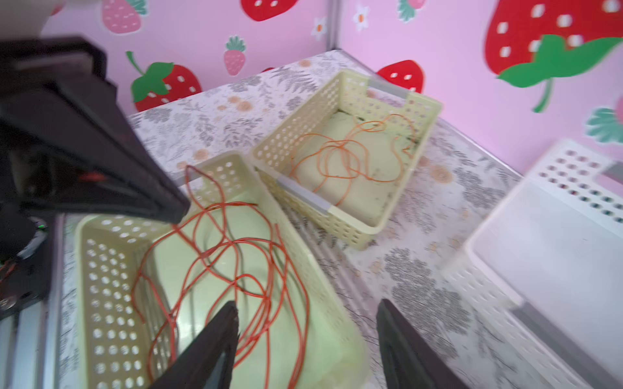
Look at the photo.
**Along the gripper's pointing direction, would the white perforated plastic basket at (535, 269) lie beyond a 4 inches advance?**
yes

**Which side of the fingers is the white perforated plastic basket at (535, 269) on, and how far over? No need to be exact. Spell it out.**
right by thirteen inches

